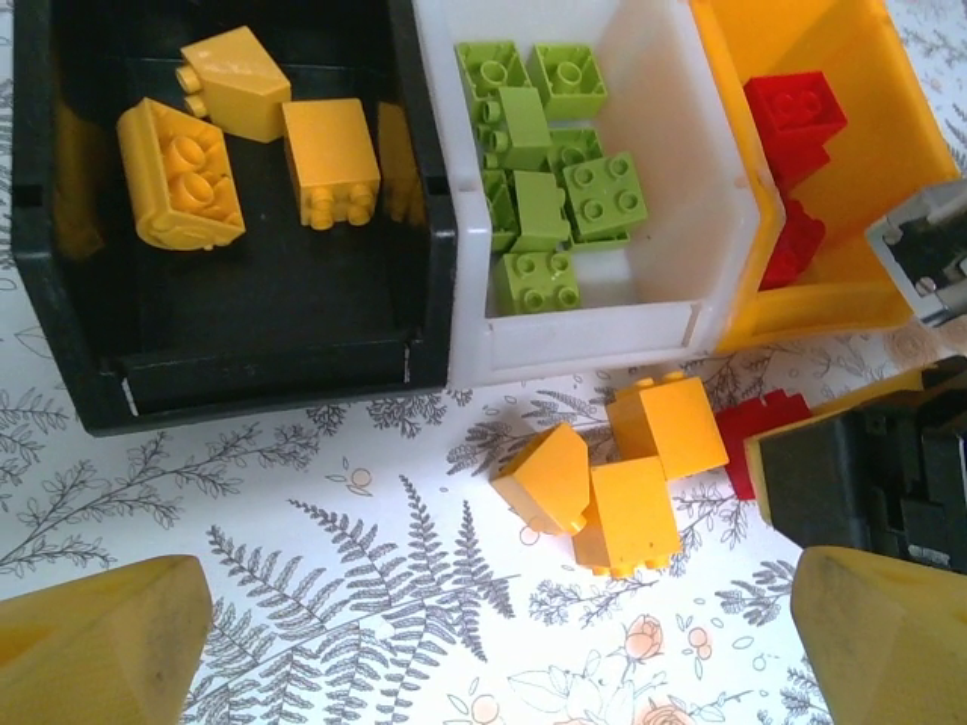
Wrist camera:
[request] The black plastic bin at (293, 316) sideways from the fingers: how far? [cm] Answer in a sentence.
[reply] The left-right offset of the black plastic bin at (293, 316) with respect to the end effector is 8.2 centimeters to the left.
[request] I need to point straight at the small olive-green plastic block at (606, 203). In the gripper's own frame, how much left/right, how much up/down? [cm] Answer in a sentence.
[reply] To line the gripper up with the small olive-green plastic block at (606, 203) in its own frame, it should move 5.0 centimeters to the right and 2.1 centimeters up.
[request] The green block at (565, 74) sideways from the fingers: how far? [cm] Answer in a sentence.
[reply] The left-right offset of the green block at (565, 74) with respect to the end effector is 3.6 centimeters to the right.
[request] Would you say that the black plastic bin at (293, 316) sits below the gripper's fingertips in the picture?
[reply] No.
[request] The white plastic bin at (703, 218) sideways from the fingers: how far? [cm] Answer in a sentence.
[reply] The left-right offset of the white plastic bin at (703, 218) with respect to the end effector is 8.7 centimeters to the right.
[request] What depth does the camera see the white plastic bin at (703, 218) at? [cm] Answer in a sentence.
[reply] The distance from the camera to the white plastic bin at (703, 218) is 24.5 centimeters.
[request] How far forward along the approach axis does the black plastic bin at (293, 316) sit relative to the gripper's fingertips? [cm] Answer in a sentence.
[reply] Along where the gripper points, the separation between its tips and the black plastic bin at (293, 316) is 15.6 centimeters.
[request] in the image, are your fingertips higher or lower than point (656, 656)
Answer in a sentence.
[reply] The fingertips are higher in the image.
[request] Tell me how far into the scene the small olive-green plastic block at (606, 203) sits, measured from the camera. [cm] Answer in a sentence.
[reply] In camera coordinates, the small olive-green plastic block at (606, 203) has a depth of 26.4 centimeters.
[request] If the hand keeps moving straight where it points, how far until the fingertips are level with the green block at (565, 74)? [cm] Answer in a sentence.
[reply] Only counting the approach direction, the green block at (565, 74) is forward of the fingertip plane by 26.2 centimeters.
